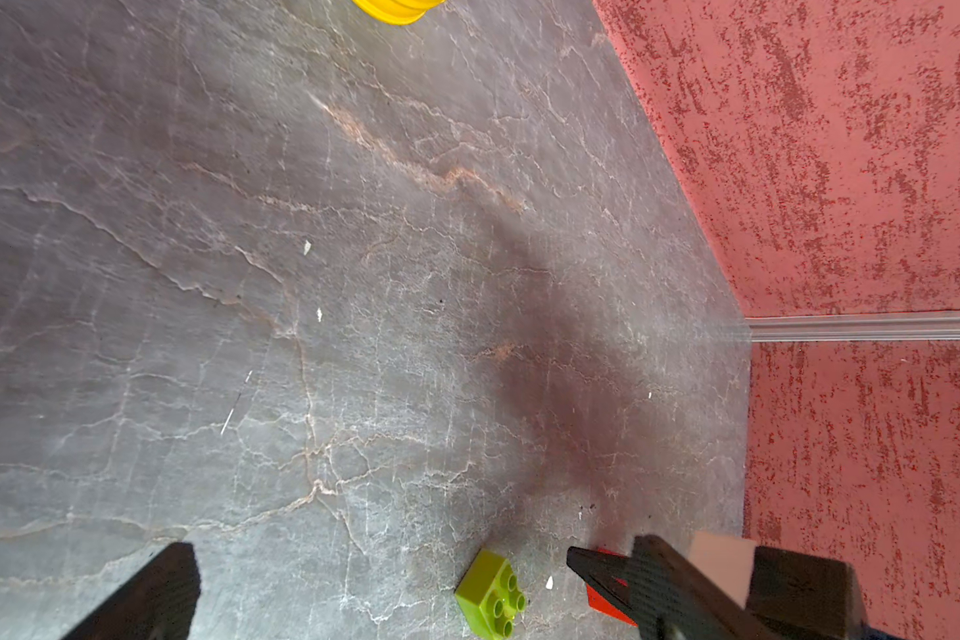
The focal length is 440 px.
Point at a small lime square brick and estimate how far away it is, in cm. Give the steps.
Position in the image: (491, 599)
Opposite edges: (461, 579), (519, 612)
Apparent span = sqrt((519 - 461)^2 + (612 - 579)^2) = 67 px
Actual span ≈ 3.9 cm
Distance from the camera = focal length * actual span / apparent span = 440 * 3.9 / 67 = 25.6 cm
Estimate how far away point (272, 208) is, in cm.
19.1
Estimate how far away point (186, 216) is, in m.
0.167
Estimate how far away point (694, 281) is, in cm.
61.1
